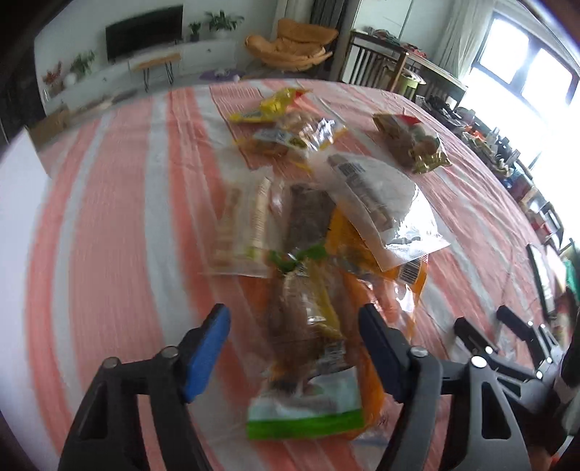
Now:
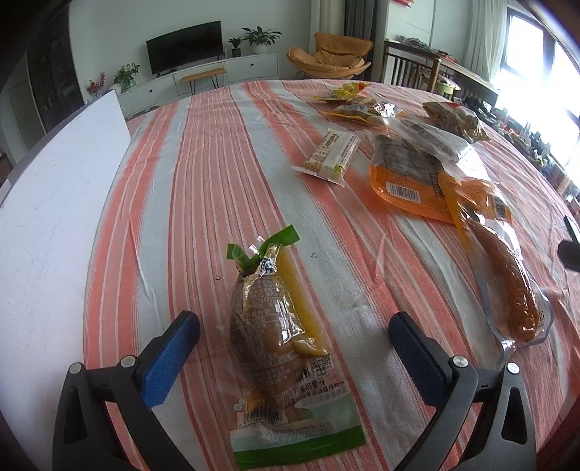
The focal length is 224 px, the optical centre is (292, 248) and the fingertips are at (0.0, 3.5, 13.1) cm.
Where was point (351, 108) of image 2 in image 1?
[269, 138]
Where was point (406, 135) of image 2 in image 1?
[329, 183]
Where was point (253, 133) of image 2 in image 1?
[149, 185]
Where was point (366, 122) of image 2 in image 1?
[286, 157]
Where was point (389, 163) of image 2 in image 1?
[292, 244]
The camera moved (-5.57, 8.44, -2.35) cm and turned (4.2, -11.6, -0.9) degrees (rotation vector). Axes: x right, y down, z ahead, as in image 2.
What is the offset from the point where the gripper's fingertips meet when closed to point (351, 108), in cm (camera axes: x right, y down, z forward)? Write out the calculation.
Match in image 1: (269, 138)
Lens distortion: too large to triangulate
Estimated depth ≈ 24.5 cm
Right of the camera ≈ 7.7 cm
Down from the camera ≈ -18.4 cm
Offset = (right, down, depth) - fingertips = (7.7, -18.4, 24.5) - (0.0, 3.5, 13.1) = (7.7, -21.9, 11.4) cm
Would closing now pinch that exact spot? no
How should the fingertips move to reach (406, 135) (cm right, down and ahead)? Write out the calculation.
Match in image 1: (329, 183)
Lens distortion: too large to triangulate
Estimated depth ≈ 20.0 cm
Right of the camera ≈ 12.5 cm
Down from the camera ≈ -12.5 cm
Offset = (right, down, depth) - fingertips = (12.5, -12.5, 20.0) - (0.0, 3.5, 13.1) = (12.5, -16.0, 6.9) cm
Would closing now pinch that exact spot? no
